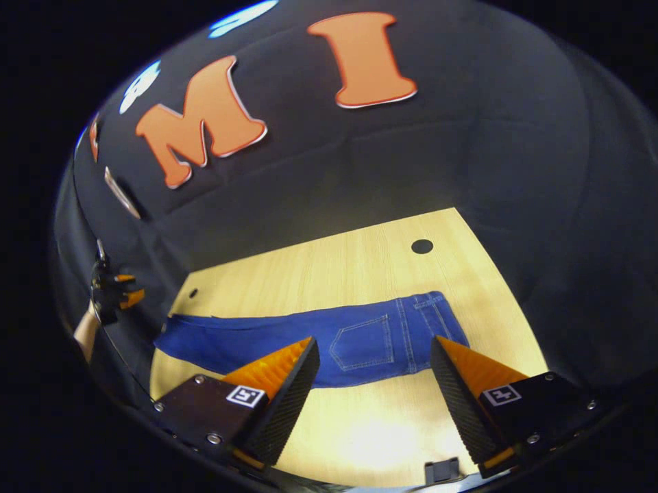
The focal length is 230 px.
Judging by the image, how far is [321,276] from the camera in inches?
18.84

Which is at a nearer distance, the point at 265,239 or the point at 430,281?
the point at 430,281

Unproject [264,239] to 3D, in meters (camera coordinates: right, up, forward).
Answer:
(-0.174, 0.022, 0.577)

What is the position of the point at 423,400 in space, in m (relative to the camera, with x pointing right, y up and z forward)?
(0.118, -0.245, 0.211)

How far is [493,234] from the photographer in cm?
49.7

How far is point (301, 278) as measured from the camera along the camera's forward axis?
49.8 cm

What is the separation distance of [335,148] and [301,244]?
0.309 meters

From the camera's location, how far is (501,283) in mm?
300

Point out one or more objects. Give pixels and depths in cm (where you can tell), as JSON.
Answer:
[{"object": "small dark clip", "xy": [442, 471]}, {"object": "light wooden table", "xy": [356, 267], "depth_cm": 46.0}]

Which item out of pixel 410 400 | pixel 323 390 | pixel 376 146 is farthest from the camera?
pixel 376 146

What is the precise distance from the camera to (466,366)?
82mm

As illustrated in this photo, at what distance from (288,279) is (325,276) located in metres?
0.100

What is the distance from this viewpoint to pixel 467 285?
13.03 inches

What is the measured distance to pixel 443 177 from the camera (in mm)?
403

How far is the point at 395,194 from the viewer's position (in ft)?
1.483

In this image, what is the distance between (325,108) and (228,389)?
0.413 m

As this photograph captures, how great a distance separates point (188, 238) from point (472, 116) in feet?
2.617

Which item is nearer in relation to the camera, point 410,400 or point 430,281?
point 410,400
